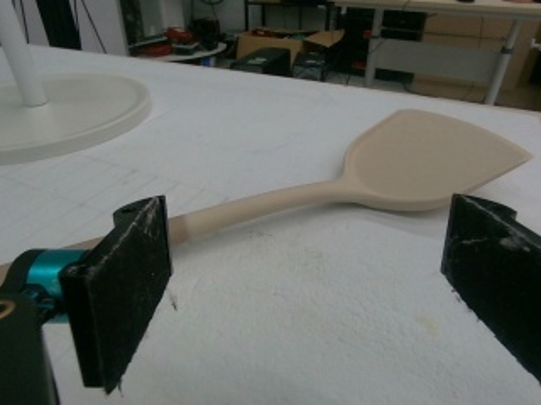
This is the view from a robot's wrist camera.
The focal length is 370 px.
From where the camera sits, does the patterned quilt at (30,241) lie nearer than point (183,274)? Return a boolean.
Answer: I'd need a view that shows the patterned quilt, and this one doesn't.
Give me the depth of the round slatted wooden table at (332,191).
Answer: I can't see the round slatted wooden table here.
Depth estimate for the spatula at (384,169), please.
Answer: 23.3 cm.
